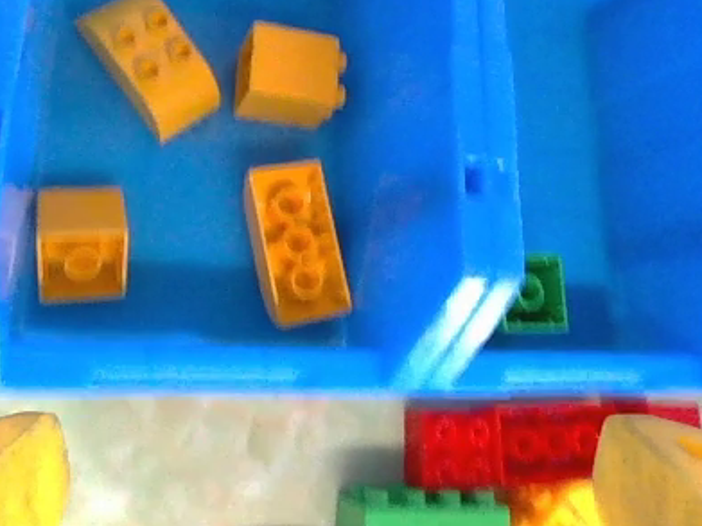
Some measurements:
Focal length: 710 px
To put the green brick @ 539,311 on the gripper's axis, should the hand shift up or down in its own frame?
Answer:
Down.
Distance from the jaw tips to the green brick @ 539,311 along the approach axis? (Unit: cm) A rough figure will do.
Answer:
17 cm.
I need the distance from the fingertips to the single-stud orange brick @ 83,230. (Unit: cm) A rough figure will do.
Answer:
18 cm.
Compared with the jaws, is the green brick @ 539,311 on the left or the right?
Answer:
Right.
